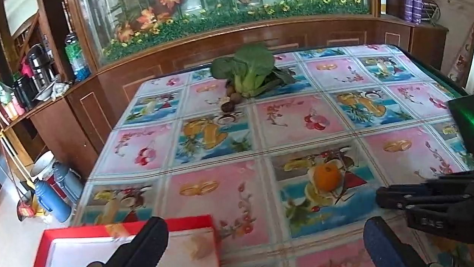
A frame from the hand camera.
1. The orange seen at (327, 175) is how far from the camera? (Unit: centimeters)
24.8
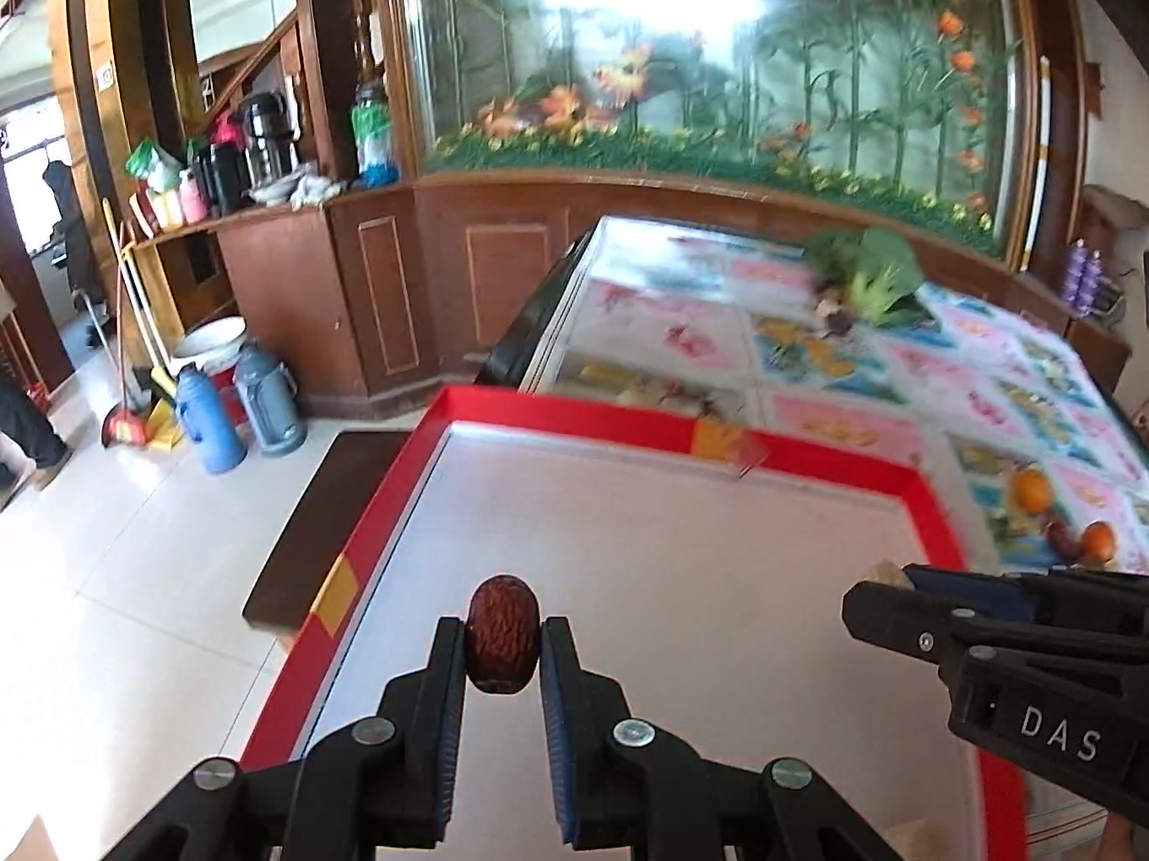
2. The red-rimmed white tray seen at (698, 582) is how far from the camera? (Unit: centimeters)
19.0
